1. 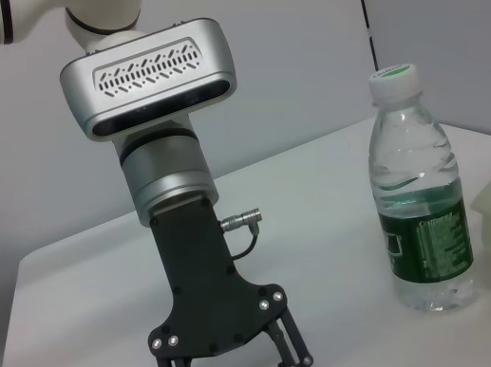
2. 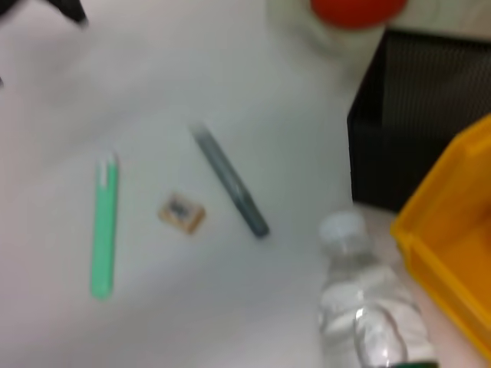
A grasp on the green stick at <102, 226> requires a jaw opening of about 0.017 m.
